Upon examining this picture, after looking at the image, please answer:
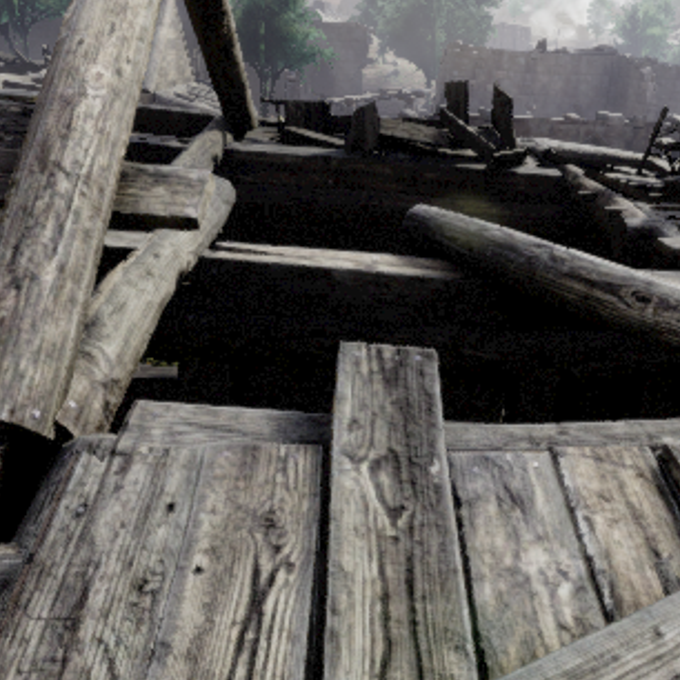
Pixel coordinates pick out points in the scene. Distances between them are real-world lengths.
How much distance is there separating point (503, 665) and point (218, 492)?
4.12ft

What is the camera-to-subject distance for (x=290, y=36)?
119 feet

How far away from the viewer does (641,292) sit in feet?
13.9

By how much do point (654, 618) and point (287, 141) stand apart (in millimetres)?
8661

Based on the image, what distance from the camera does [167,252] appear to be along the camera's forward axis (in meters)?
5.30

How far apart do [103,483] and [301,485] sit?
748mm

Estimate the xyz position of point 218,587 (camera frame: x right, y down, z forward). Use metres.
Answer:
(-0.39, 0.84, 2.57)

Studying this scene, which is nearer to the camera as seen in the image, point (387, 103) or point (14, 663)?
point (14, 663)

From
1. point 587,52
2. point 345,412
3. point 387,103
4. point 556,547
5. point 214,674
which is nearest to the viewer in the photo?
point 214,674

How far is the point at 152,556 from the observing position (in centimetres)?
270

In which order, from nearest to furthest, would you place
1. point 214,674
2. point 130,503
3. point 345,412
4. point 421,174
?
point 214,674
point 130,503
point 345,412
point 421,174

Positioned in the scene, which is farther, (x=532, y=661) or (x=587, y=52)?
(x=587, y=52)

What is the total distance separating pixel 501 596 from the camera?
99.8 inches

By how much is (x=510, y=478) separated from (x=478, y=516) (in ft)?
0.88

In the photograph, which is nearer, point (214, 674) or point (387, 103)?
point (214, 674)

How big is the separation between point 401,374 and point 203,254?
2.47 m

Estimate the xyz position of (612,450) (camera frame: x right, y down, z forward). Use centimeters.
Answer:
(128, 52, 316)

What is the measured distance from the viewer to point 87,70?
13.5 feet

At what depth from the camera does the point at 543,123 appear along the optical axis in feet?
74.5

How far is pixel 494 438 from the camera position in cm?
334

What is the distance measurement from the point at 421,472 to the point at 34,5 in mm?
41139

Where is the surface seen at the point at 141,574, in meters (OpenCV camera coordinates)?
(-0.65, 0.80, 2.64)

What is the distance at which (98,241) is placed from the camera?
3.76 metres
